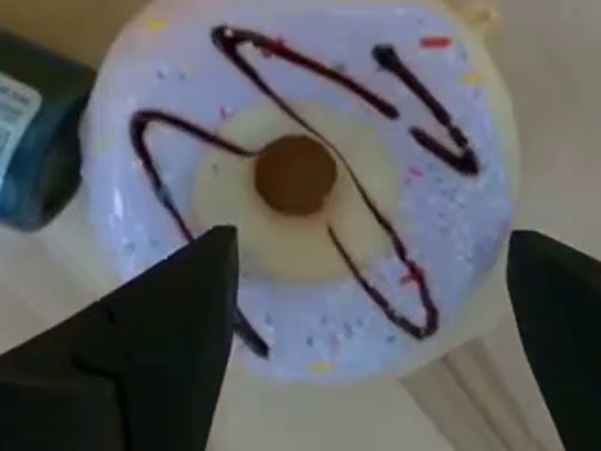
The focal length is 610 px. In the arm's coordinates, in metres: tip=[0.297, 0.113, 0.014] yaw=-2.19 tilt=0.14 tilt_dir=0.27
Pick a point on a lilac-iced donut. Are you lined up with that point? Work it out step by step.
Lilac-iced donut: pixel (303, 192)
Going straight down, the gripper lands at: (377, 251)
Gap right in the picture ≈ -0.014 m
Gap up in the picture ≈ 0.008 m
Picture right, in the arm's axes = (cos(yaw), sin(yaw)) = (cos(-2.19), sin(-2.19)) = (-0.580, -0.814)
Picture up, in the arm's axes = (-sin(yaw), cos(yaw)) = (0.814, -0.580)
Move = gap right * picture right + gap up * picture up = -0.014 * (-0.580, -0.814) + 0.008 * (0.814, -0.580) = (0.015, 0.007) m
Target = tip + move = (0.297, 0.113) + (0.015, 0.007) = (0.312, 0.120) m
Length of the move = sqrt(0.015^2 + 0.007^2) = 0.017 m
Lined up (within 0.02 m)? 0.017 < 0.02, so yes
